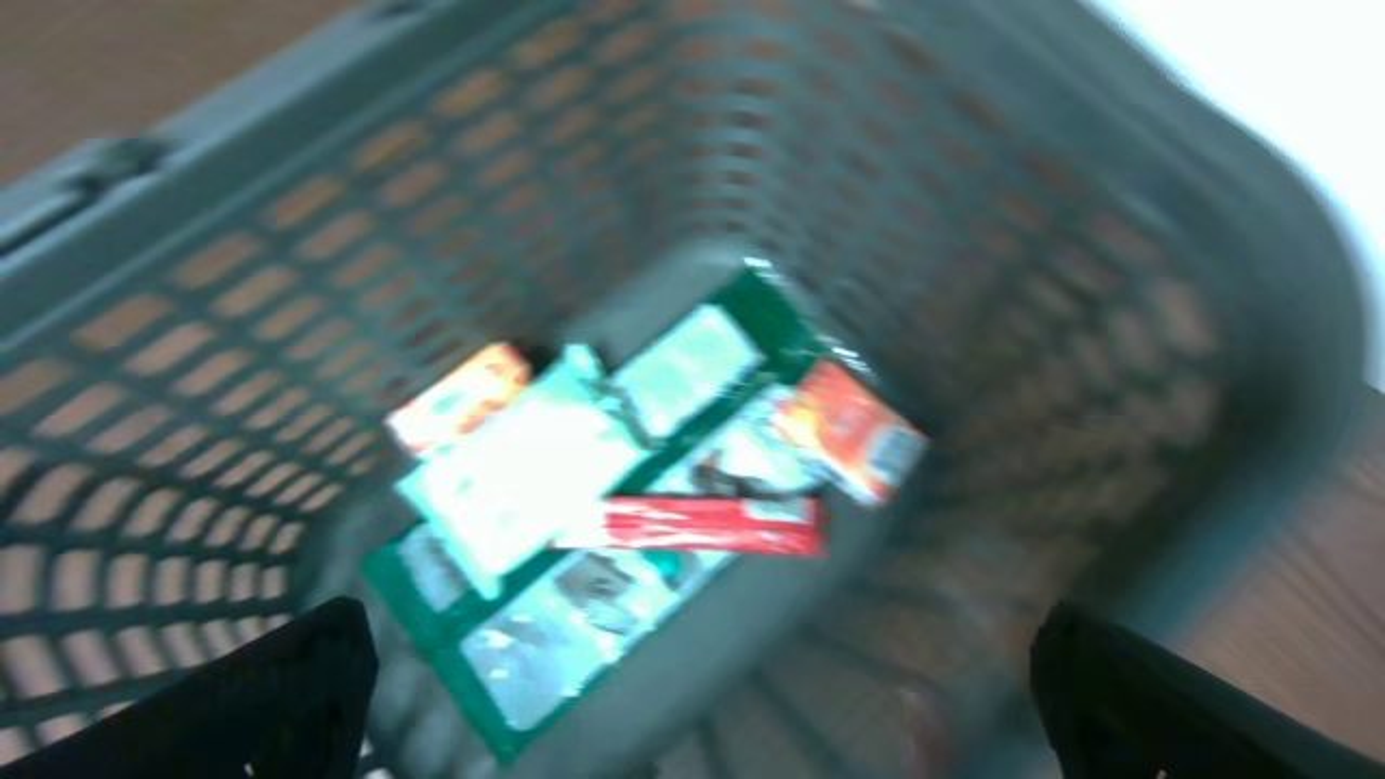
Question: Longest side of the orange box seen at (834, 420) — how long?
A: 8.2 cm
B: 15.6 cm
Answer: A

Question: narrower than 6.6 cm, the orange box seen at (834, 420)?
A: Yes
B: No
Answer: A

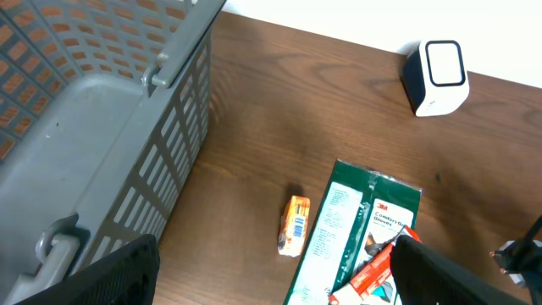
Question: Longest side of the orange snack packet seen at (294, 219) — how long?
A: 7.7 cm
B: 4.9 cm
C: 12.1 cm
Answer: A

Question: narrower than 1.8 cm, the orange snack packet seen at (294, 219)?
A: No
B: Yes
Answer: A

